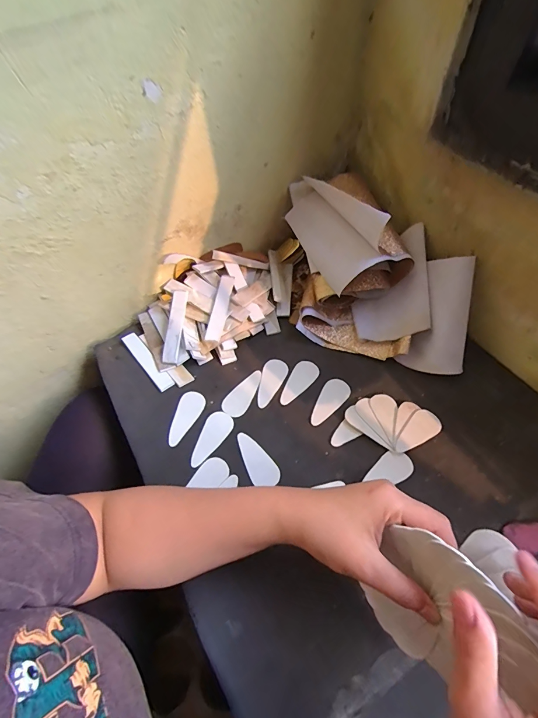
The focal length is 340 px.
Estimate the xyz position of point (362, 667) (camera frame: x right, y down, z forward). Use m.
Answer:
(0.079, 0.262, 0.293)

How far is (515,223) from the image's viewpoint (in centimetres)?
36.2

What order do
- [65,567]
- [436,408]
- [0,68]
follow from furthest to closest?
[436,408], [0,68], [65,567]

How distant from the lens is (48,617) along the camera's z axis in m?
0.241

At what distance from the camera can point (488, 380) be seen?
42.7 cm

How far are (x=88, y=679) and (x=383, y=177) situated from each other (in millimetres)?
602

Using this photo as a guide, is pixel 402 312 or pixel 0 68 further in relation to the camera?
pixel 402 312

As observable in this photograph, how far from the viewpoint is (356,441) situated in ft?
1.313

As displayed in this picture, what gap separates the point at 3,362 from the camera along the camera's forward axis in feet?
1.465

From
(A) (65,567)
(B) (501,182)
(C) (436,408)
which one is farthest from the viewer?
(C) (436,408)

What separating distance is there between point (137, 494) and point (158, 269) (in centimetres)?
29.4

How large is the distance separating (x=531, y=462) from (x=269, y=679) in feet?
1.109

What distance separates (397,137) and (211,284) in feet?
0.988

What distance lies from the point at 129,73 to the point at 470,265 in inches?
15.98

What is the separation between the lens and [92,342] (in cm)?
50.4

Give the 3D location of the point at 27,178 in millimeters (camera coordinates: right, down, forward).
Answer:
(-228, -170, 322)

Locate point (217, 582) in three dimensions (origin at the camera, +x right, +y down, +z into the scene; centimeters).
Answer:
(-4.9, 21.0, 32.3)

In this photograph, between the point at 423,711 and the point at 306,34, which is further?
the point at 306,34

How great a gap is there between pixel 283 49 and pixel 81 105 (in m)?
0.219

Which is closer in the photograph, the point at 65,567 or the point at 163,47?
the point at 65,567

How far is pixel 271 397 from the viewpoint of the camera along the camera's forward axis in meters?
0.434

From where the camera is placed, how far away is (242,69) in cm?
35.8

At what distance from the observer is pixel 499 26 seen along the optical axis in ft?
1.057
